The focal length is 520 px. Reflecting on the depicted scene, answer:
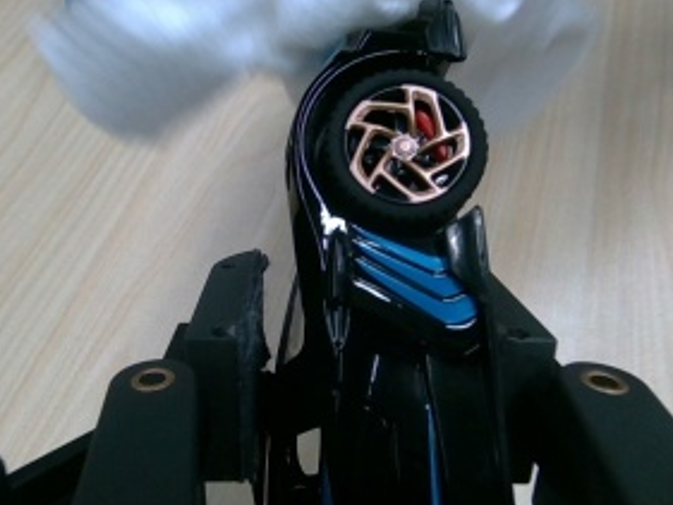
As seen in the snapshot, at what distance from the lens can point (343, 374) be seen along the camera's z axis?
77 mm

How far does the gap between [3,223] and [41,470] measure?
194mm

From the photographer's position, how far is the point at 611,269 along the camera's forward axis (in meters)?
0.195

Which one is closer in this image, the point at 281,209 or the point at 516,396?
the point at 516,396

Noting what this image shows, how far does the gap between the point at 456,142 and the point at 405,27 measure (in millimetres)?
22

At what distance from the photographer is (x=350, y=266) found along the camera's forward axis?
8.1 centimetres

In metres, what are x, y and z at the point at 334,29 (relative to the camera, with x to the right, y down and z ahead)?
(-0.001, -0.038, 0.090)

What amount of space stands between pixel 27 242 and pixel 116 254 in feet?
0.136

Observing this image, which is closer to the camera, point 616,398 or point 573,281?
point 616,398

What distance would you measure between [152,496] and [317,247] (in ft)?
0.148

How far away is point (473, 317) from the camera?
0.078 m

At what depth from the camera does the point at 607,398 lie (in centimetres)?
6.8

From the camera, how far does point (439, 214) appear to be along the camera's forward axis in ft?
0.270

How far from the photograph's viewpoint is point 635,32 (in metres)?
0.254

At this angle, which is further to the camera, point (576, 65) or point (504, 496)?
point (576, 65)

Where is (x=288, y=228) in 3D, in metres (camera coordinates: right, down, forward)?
(-0.020, -0.010, 0.209)

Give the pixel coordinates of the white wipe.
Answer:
(188, 32)

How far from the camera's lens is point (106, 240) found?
0.210m
